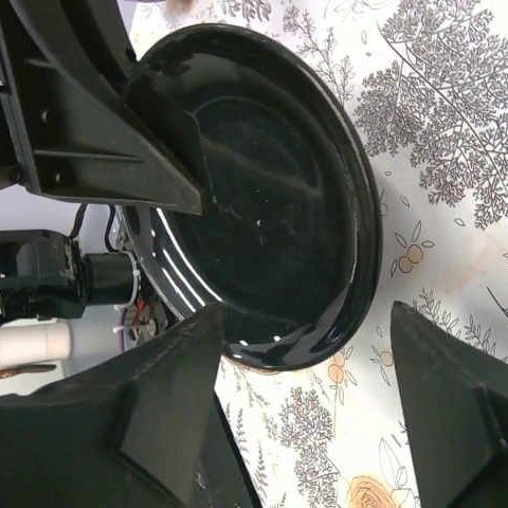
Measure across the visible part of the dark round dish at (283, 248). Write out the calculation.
Real size ~ 13.8 cm
Edge pixels: (248, 366), (257, 32)
Apparent size = sqrt((257 - 248)**2 + (366 - 32)**2) = 334 px
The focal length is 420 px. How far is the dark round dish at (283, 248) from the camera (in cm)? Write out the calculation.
Depth = focal length * real size / apparent size = 420 * 13.8 / 334 = 17.4 cm
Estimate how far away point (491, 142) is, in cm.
17.9
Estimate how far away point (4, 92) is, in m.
0.18
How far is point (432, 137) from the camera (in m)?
0.20
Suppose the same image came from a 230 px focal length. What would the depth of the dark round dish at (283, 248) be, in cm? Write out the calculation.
Depth = focal length * real size / apparent size = 230 * 13.8 / 334 = 9.5 cm
